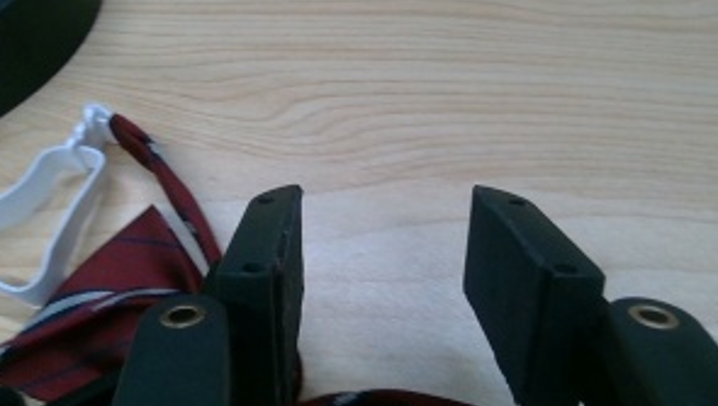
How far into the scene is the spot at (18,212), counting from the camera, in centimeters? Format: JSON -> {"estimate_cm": 16.5}
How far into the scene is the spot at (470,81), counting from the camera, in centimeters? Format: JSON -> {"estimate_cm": 17.9}
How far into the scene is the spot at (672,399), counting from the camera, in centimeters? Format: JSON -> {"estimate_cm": 5.5}
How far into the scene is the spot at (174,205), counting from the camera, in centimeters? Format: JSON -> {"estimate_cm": 15.6}
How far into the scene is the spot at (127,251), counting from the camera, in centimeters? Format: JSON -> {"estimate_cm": 14.0}
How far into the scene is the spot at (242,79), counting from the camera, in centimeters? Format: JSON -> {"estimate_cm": 18.8}
